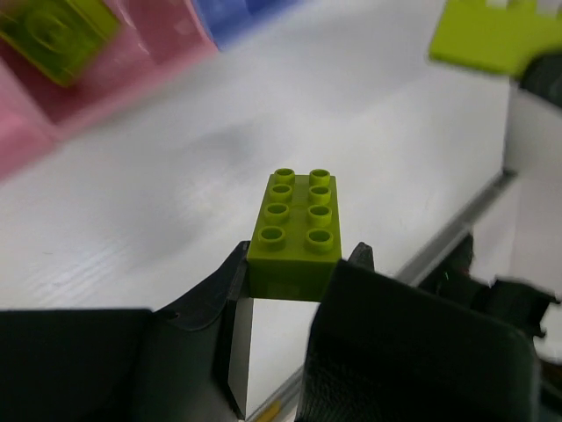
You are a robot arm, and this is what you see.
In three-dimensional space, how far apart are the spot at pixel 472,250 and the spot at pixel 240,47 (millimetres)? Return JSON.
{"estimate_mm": 524}
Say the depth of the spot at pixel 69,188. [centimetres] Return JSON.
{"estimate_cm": 19.7}
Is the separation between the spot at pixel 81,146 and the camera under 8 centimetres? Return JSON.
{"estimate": false}
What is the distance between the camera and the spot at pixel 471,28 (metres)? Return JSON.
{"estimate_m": 0.122}
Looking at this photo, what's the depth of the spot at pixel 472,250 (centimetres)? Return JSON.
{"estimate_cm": 58.1}
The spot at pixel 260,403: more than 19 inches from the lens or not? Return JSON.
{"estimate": false}
